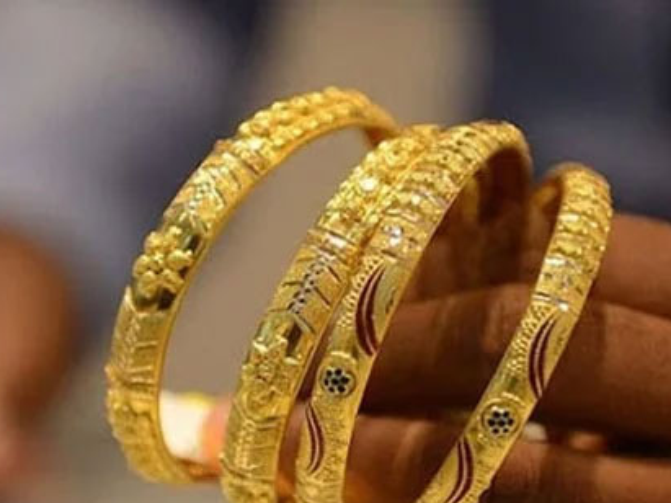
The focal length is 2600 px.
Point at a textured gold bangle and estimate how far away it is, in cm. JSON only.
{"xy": [386, 296], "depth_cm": 38.3}
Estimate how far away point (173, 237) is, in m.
0.395
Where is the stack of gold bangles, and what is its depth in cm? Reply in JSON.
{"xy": [353, 309], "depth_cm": 38.4}
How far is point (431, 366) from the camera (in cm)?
41.5
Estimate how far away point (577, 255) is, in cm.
39.5
